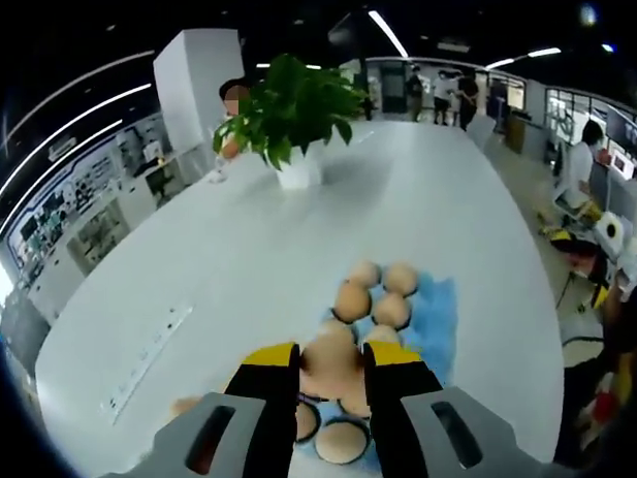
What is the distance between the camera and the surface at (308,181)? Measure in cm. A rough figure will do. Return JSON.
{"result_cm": 58}
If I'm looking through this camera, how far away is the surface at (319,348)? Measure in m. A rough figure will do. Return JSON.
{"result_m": 0.10}
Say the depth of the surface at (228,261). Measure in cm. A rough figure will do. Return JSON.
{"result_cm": 39}
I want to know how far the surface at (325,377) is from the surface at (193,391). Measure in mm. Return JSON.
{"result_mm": 232}
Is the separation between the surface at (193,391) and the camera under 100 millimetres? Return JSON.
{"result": false}
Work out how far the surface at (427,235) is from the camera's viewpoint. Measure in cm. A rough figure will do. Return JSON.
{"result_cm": 36}
